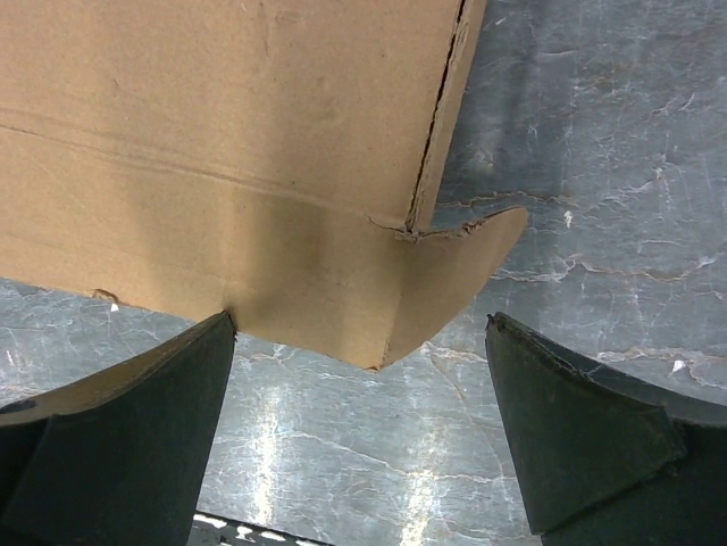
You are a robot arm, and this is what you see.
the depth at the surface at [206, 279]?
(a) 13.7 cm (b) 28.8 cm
a
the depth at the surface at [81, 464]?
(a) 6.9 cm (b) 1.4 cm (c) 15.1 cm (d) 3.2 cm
a
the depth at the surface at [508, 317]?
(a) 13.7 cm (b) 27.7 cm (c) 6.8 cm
a
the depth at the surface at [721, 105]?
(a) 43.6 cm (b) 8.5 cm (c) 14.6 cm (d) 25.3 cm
c
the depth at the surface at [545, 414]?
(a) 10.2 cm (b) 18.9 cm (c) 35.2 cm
a
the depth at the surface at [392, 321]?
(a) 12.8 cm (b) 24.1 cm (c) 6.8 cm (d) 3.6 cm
a
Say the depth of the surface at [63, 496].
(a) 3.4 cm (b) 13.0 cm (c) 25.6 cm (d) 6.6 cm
d
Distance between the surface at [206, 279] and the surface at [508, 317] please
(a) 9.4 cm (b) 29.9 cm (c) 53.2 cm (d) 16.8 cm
a
